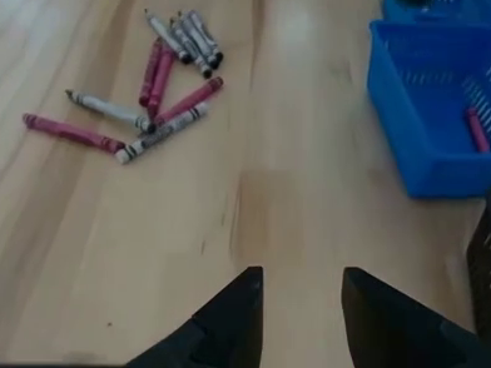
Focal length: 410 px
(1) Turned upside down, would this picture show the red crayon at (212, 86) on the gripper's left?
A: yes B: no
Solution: B: no
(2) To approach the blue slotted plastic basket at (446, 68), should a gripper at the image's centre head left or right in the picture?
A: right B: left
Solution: A: right
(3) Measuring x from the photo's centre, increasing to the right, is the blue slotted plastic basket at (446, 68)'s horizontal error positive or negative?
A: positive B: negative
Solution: A: positive
